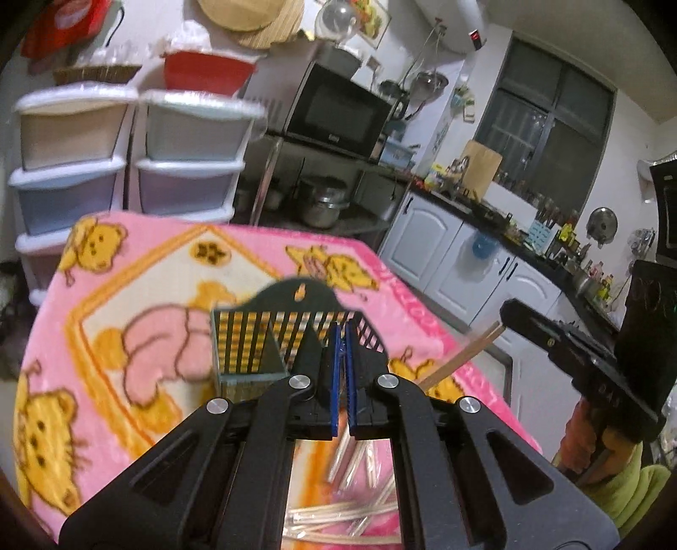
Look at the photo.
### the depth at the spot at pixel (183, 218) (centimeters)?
The spot at pixel (183, 218) has a depth from the camera of 63.9 centimeters.

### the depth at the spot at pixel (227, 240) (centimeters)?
The spot at pixel (227, 240) has a depth from the camera of 55.9 centimeters.

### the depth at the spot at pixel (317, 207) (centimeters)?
The spot at pixel (317, 207) has a depth from the camera of 111.0 centimeters.

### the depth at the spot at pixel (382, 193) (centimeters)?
The spot at pixel (382, 193) has a depth from the camera of 180.1 centimeters.

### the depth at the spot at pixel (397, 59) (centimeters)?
The spot at pixel (397, 59) has a depth from the camera of 131.6 centimeters.

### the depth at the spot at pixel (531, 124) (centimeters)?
The spot at pixel (531, 124) has a depth from the camera of 159.0 centimeters.

